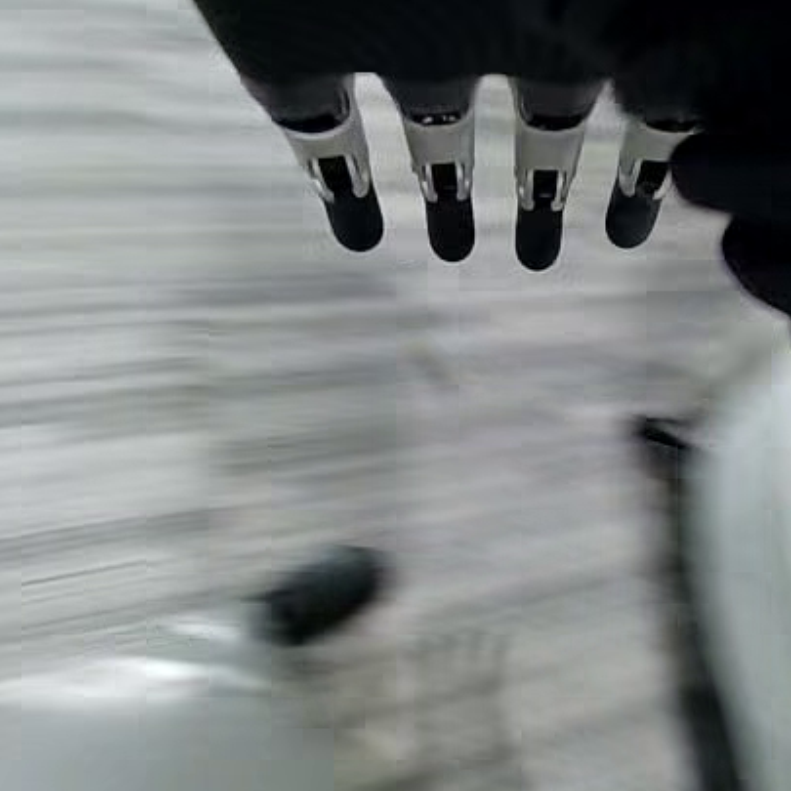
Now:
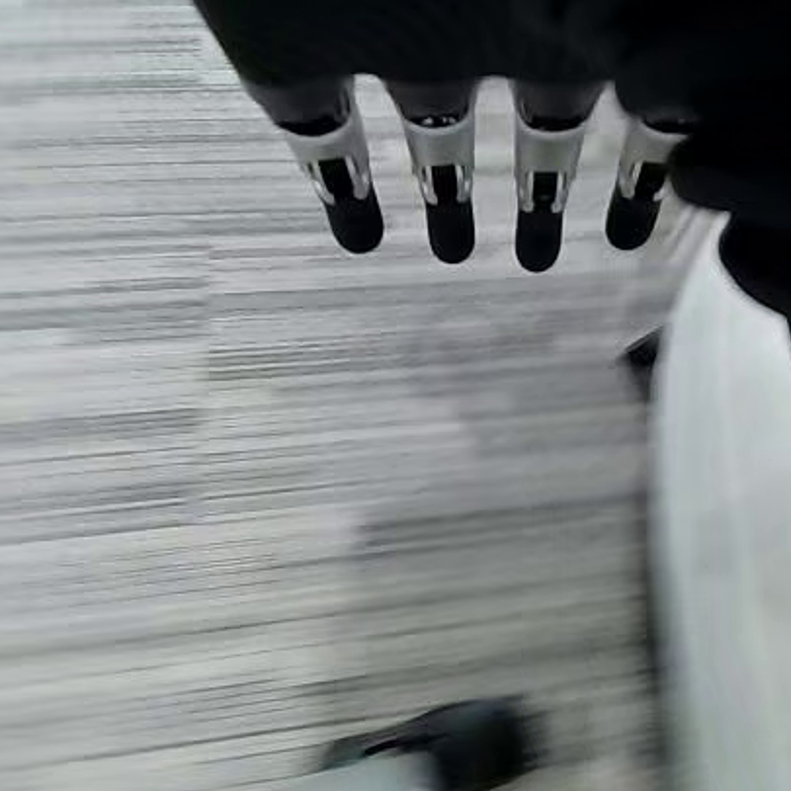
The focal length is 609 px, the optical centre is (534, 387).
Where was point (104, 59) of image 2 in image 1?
[90, 128]
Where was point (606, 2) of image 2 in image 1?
on the gripper
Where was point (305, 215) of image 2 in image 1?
[341, 303]
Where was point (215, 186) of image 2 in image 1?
[241, 276]
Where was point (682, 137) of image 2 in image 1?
on the gripper
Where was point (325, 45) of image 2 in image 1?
on the gripper
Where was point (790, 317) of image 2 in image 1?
on the gripper
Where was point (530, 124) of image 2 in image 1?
on the gripper
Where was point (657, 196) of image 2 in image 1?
on the gripper
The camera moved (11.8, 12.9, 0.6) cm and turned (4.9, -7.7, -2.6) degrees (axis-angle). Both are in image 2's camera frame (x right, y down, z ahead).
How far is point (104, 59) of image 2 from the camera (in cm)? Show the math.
In image 1: (90, 128)
Lens distortion: small
With the camera's turn undone = (90, 128) rotated by (-4.9, 7.7, 2.6) degrees = (225, 189)
Parallax in y = 189 − 59 = 130 px
Pixels from centre = 189 − 387 = -198 px
Depth = (focal length × move down − pixels from centre × move ahead) / parallax = (609 × 12.9 − (-198) × 0.6) / 130 = (7856.1 − (-118.8)) / 130 = 7974.9 / 130 = 61.3 cm
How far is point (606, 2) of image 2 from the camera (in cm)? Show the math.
In image 1: it moves with the camera, so can't triangulate
Depth by eye ≈ 5.5 cm
